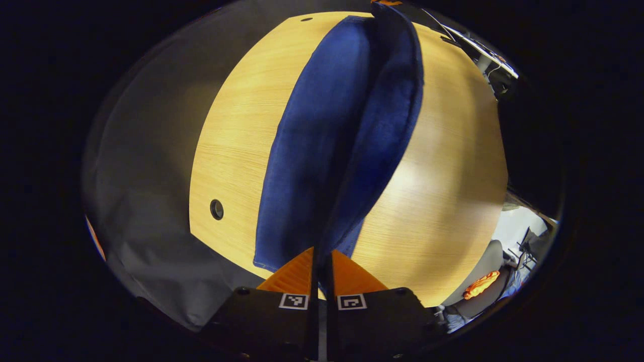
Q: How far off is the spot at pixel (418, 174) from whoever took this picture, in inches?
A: I'd estimate 9.5 inches.
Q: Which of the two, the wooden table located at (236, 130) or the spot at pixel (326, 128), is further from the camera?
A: My answer is the wooden table located at (236, 130).
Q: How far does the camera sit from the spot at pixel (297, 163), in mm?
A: 296 millimetres, roughly.
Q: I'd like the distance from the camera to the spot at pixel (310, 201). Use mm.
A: The camera is 290 millimetres from the spot at pixel (310, 201).
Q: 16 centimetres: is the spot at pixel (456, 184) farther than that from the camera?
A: yes
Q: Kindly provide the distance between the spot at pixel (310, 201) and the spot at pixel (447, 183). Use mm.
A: The distance is about 259 millimetres.
